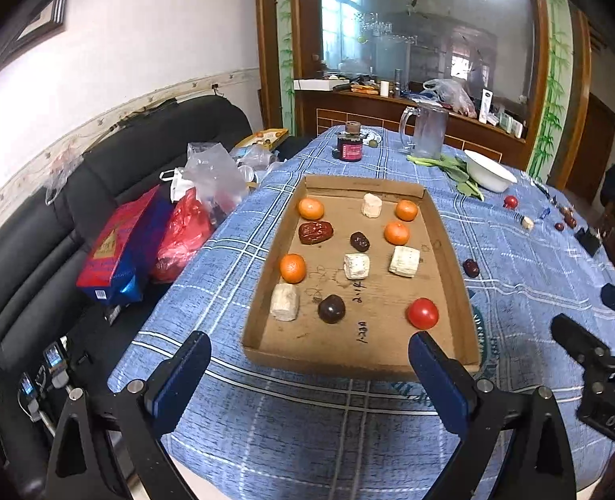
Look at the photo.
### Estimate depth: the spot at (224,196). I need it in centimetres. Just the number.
75.8

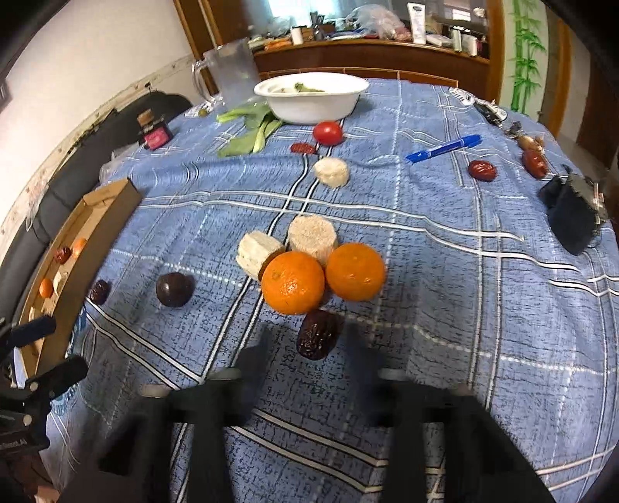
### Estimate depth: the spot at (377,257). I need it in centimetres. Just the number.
12.5

